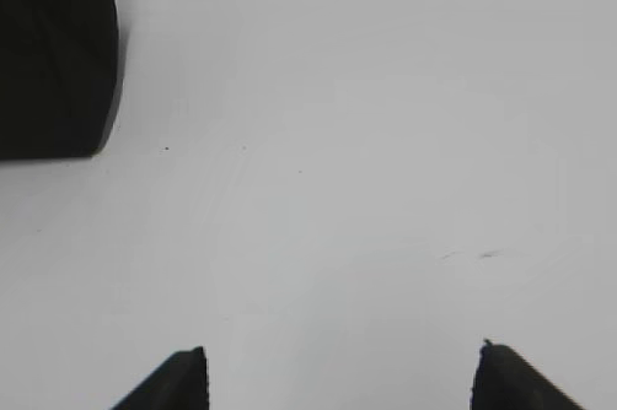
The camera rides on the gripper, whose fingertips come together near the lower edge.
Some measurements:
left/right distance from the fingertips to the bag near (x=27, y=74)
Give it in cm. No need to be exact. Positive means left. 19
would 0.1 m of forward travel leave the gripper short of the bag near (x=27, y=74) Yes.
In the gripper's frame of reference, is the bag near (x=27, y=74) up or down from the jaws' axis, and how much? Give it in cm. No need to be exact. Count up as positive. 3
